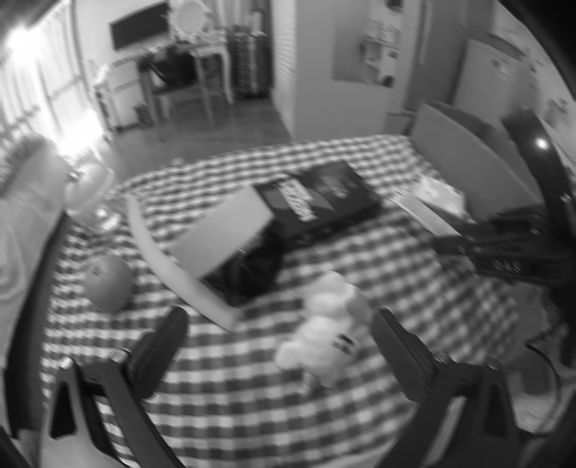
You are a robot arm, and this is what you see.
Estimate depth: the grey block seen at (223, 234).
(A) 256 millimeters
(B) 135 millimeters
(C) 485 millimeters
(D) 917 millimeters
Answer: (B)
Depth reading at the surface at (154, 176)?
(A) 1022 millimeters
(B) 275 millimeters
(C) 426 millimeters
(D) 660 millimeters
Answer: (B)
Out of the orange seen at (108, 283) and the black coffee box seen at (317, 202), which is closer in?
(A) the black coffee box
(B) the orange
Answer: (B)
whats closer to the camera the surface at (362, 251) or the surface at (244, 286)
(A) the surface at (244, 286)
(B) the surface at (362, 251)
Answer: (A)
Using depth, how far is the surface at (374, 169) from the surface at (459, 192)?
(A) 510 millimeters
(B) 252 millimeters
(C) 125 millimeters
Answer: (C)
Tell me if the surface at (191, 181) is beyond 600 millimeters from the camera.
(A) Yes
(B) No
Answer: (B)
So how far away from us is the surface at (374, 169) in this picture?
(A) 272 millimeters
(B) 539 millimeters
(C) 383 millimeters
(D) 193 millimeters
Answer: (A)
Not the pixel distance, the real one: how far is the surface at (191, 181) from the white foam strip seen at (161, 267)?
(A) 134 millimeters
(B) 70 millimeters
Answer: (A)
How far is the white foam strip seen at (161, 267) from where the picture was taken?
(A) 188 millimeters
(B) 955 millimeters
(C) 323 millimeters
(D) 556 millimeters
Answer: (A)
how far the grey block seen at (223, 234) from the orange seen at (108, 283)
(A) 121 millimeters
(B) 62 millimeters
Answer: (A)
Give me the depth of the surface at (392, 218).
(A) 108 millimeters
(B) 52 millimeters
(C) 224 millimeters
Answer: (C)
